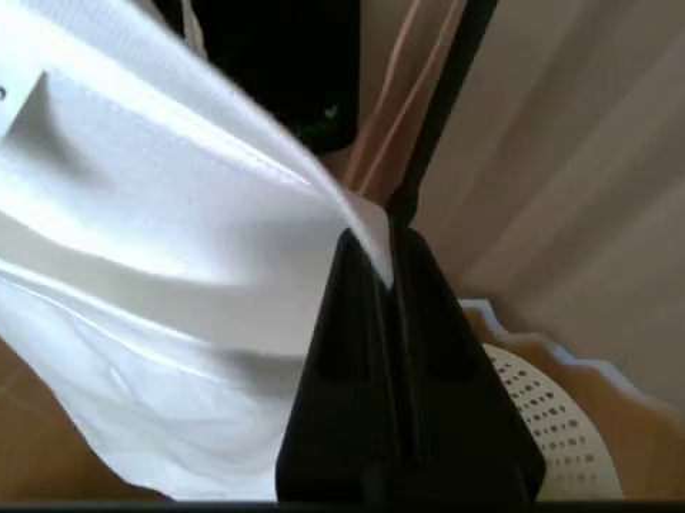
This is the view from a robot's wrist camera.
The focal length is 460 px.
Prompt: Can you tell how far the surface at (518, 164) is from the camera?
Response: Roughly 905 millimetres from the viewpoint.

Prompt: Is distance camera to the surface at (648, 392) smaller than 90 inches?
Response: Yep.

